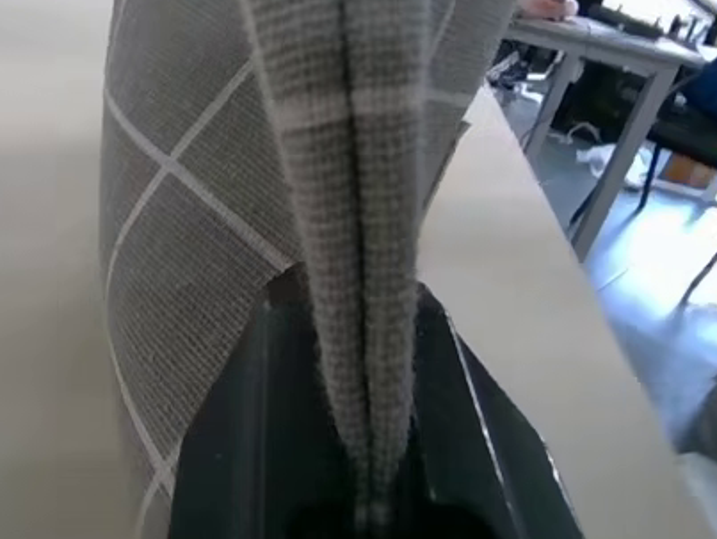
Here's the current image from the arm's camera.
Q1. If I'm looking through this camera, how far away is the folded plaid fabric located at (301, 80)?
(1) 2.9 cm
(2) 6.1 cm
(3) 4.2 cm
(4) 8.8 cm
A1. (2) 6.1 cm

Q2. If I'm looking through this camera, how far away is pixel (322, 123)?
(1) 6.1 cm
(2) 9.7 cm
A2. (1) 6.1 cm

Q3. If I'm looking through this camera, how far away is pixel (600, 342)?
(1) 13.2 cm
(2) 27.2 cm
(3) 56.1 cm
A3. (2) 27.2 cm

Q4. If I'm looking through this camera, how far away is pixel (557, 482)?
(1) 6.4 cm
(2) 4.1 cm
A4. (1) 6.4 cm

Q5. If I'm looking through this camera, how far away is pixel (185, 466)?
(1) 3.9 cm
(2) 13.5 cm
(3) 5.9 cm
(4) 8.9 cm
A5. (3) 5.9 cm

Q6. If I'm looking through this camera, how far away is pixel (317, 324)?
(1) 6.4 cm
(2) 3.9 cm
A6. (1) 6.4 cm

